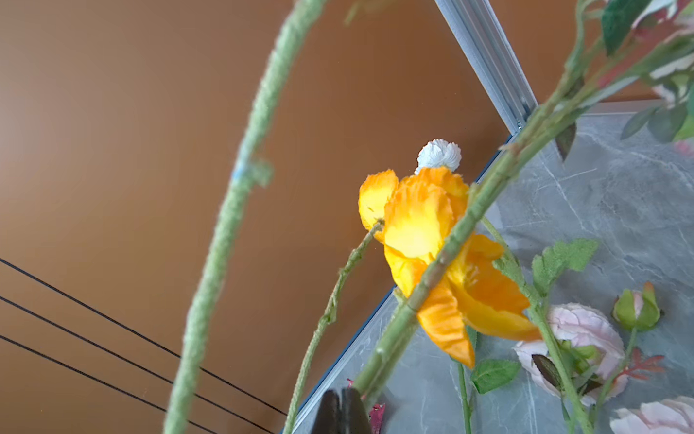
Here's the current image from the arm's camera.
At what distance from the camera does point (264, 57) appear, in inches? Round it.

~16 in

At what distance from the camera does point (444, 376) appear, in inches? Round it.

~14 in

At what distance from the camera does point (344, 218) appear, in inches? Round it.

~20 in

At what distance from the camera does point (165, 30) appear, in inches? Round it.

~14 in

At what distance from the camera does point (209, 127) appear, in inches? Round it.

~16 in

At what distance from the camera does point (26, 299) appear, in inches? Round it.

~14 in

